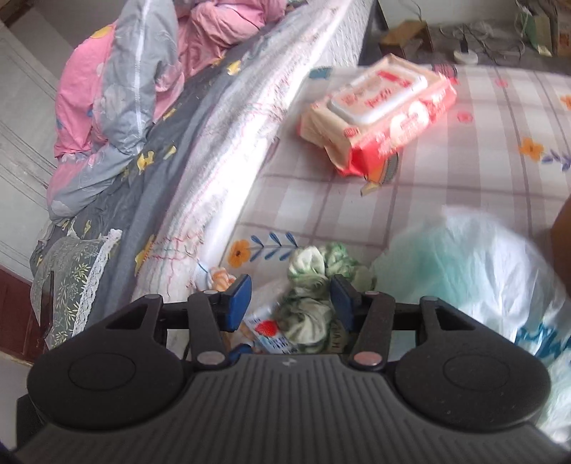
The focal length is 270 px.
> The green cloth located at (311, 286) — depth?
I'd estimate 16.8 cm.
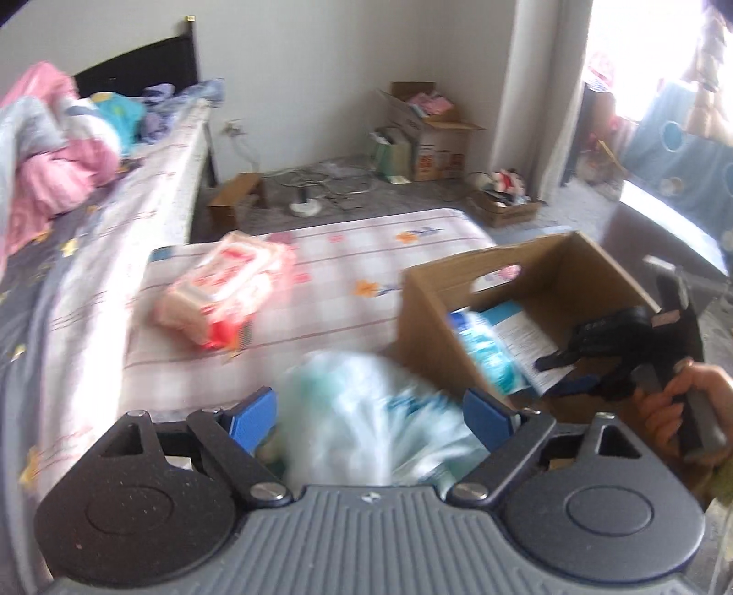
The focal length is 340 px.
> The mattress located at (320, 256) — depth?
I'd estimate 52.5 cm.
